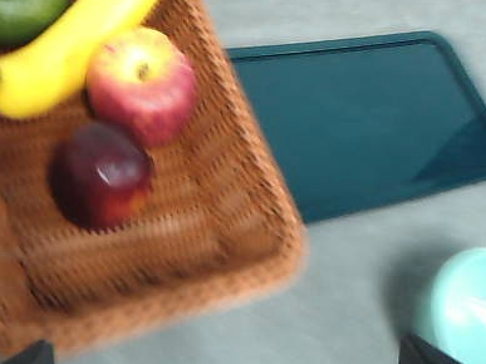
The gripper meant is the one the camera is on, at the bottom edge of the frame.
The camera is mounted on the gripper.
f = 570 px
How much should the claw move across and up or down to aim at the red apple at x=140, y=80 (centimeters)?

To line the gripper up with the red apple at x=140, y=80, it should move 5.6 cm to the left and 2.6 cm up.

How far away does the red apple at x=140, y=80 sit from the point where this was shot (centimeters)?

The distance between the camera and the red apple at x=140, y=80 comes out to 35.3 cm.

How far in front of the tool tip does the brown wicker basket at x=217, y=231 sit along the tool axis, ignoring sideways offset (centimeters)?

The along-axis distance from the fingertips to the brown wicker basket works out to 26.1 cm.

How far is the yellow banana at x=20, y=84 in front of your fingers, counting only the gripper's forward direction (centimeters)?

The forward distance from the fingertips along the gripper's pointing direction to the yellow banana is 23.7 cm.

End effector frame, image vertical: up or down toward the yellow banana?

For the jaws to point directly at the yellow banana, the camera frame direction is up.

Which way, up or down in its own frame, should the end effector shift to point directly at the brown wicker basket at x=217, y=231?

To aim directly at the brown wicker basket at x=217, y=231, the end effector must shift, in its own frame, down.

